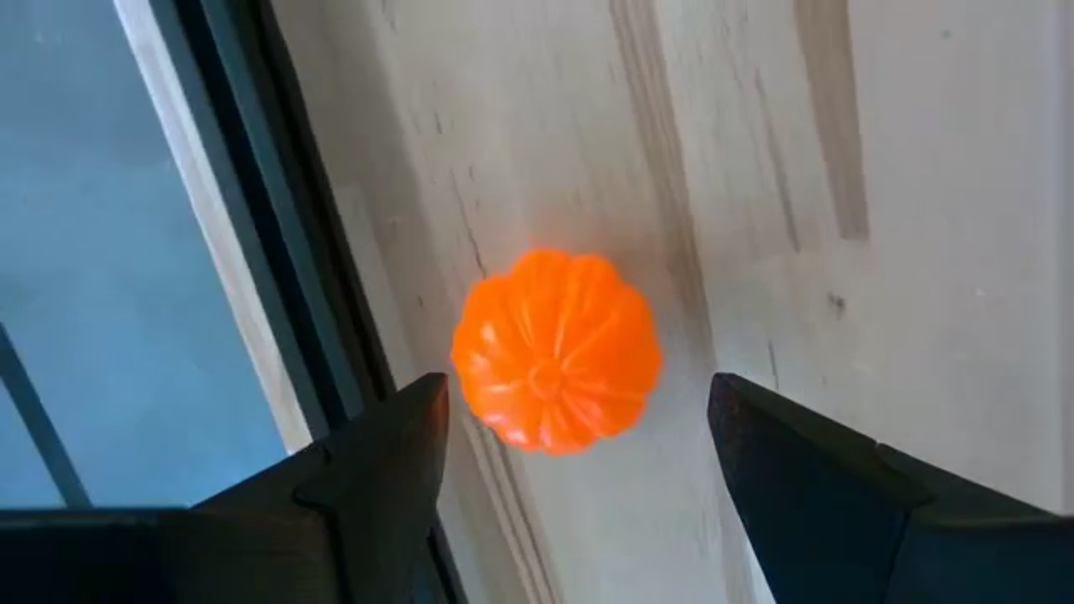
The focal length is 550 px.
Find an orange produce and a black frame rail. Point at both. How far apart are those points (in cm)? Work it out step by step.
Orange produce: at (557, 349), depth ≈ 12.1 cm
Black frame rail: at (276, 252), depth ≈ 14.3 cm
Gap across the image ≈ 7.7 cm
Depth gap = 14.3 − 12.1 = 2.2 cm
Total distance = √(gap across the image² + depth gap²) = √(7.7² + 2.2²) = 8.0 cm
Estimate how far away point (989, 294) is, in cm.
14.1
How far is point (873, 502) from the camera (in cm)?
6.3
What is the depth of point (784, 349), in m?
0.152
